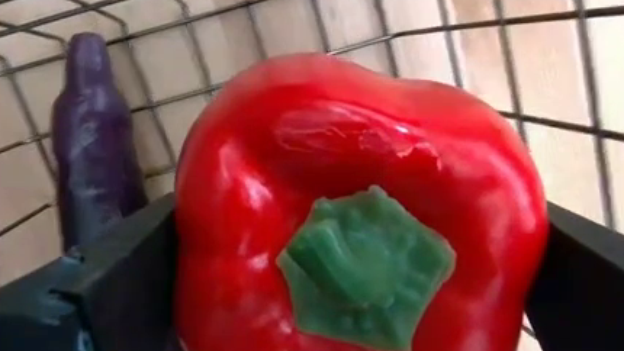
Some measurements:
Prompt: The eggplant seen at (102, 189) on the left side of the tool?
Response: Yes

Prompt: How deep is the eggplant seen at (102, 189) relative to the fingertips, in the gripper's pointing direction in mm? Tell me briefly.
Response: Around 55 millimeters to go.

Prompt: Check the distance from my fingertips to the red bell pepper seen at (359, 187). [mm] Tell me briefly.
Response: approx 31 millimeters

